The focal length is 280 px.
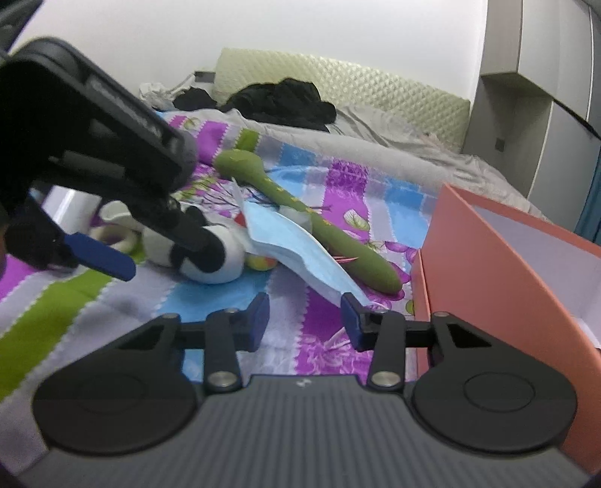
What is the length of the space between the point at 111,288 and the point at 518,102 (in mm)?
2462

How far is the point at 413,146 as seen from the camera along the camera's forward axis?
2.996 feet

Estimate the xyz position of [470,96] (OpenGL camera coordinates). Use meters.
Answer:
(1.251, 1.036, -1.644)

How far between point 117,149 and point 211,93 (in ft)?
6.85

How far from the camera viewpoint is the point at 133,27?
1.14 metres

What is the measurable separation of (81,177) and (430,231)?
0.32 metres

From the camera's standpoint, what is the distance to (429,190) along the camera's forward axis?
1.856ft

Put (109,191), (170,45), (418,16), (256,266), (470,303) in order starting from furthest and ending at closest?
(170,45) → (418,16) → (256,266) → (470,303) → (109,191)

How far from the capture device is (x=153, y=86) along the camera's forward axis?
4.889ft

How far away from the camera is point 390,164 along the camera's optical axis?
1.947 ft

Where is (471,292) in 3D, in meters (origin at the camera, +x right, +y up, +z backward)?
(0.097, -0.034, -0.139)

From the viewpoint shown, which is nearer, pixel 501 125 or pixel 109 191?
pixel 109 191

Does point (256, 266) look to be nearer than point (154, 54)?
Yes

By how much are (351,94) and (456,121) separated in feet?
2.57

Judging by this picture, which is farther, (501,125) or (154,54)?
(501,125)

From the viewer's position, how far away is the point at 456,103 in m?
1.62

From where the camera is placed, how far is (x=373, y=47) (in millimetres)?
1617

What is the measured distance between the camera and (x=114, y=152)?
3.18 inches

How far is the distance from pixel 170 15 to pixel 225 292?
2.27 metres

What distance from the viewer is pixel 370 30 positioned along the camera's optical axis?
1564mm

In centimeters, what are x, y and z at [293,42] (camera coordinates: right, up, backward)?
(-7.8, 137.5, -165.9)

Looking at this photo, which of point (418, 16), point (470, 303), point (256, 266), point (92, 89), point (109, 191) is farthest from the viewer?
point (418, 16)

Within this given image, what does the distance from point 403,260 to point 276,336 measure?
0.22m
